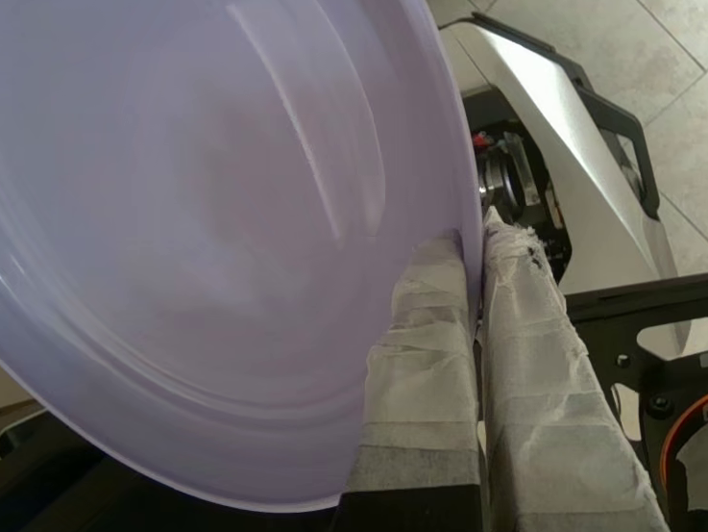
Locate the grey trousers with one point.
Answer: No grey trousers in view, so I can't say.
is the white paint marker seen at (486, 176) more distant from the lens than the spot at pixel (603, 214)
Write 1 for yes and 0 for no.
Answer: This photo doesn't show any white paint marker.
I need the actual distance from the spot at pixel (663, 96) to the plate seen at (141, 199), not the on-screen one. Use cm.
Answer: About 103.7 cm
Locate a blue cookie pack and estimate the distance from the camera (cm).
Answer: No blue cookie pack in view, so I can't say.
